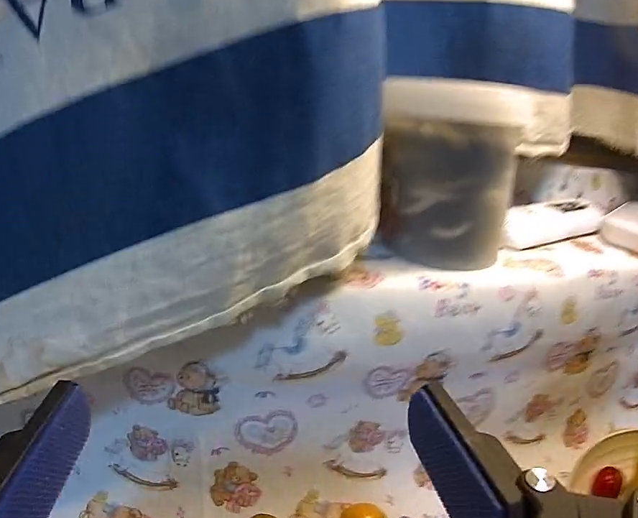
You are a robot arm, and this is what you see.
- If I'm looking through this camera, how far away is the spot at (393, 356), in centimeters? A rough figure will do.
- 23 cm
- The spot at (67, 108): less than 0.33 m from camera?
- yep
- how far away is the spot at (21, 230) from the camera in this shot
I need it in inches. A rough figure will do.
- 6 in
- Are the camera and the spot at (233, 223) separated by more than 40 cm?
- nope
